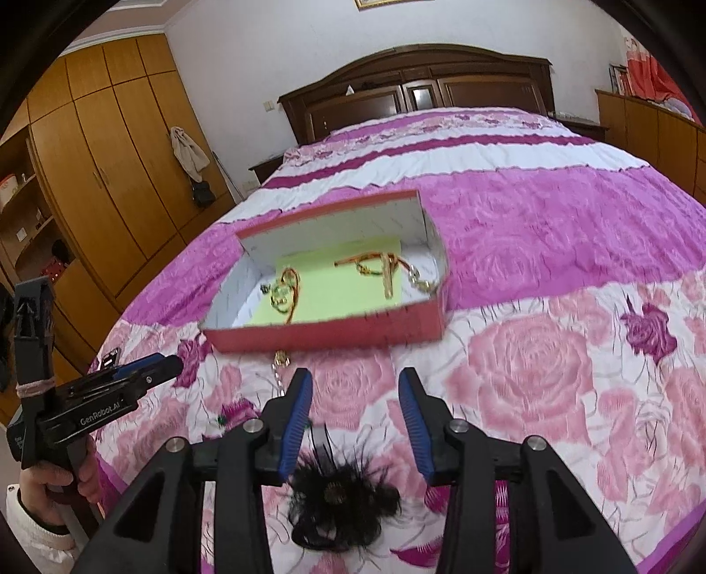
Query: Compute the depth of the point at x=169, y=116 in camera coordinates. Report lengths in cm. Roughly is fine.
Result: 144 centimeters
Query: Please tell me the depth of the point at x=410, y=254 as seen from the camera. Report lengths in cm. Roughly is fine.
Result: 34 centimeters
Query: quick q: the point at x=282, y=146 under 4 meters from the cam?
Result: yes
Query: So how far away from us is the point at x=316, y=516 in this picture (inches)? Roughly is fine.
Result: 5 inches
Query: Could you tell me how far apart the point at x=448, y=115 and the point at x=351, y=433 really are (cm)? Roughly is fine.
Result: 156 centimeters
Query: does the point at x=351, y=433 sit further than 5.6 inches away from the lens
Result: yes
